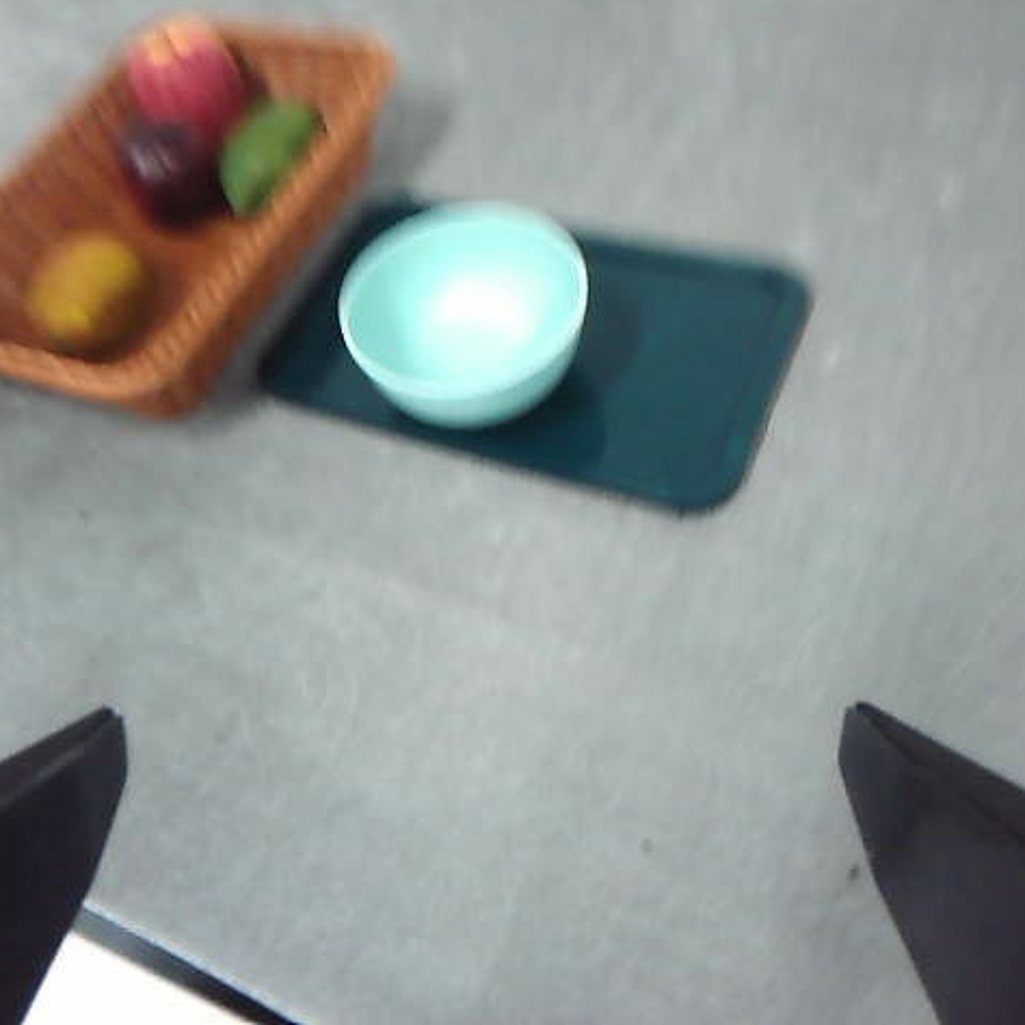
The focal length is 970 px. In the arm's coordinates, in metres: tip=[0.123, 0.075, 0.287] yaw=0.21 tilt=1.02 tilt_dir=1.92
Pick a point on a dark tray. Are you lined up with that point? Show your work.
Dark tray: at (654, 418)
Spot straight below the gripper: below the image
Gap right in the image ≈ 0.030 m
Gap up in the image ≈ 0.267 m
Image right, in the arm's axes = (cos(yaw), sin(yaw)) = (cos(0.21), sin(0.21)) = (0.978, 0.208)
Image up, in the arm's axes = (-sin(yaw), cos(yaw)) = (-0.208, 0.978)
Move = gap right × image right + gap up × image up = 0.030 × (0.978, 0.208) + 0.267 × (-0.208, 0.978) = (-0.026, 0.267) m
Goal = tip + move = (0.123, 0.075) + (-0.026, 0.267) = (0.097, 0.342) m
Length of the move = √((-0.026)² + 0.267²) = 0.268 m
Lined up (within 0.02 m)? 0.268 ≥ 0.02, so no
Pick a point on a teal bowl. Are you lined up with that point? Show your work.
Teal bowl: at (461, 305)
Spot straight below the gripper: below the image
Gap right in the image ≈ -0.061 m
Gap up in the image ≈ 0.338 m
Image right, in the arm's axes = (cos(yaw), sin(yaw)) = (cos(0.21), sin(0.21)) = (0.978, 0.208)
Image up, in the arm's axes = (-sin(yaw), cos(yaw)) = (-0.208, 0.978)
Move = gap right × image right + gap up × image up = -0.061 × (0.978, 0.208) + 0.338 × (-0.208, 0.978) = (-0.130, 0.318) m
Goal = tip + move = (0.123, 0.075) + (-0.130, 0.318) = (-0.007, 0.393) m
Length of the move = √((-0.130)² + 0.318²) = 0.344 m
Lined up (within 0.02 m)? 0.344 ≥ 0.02, so no
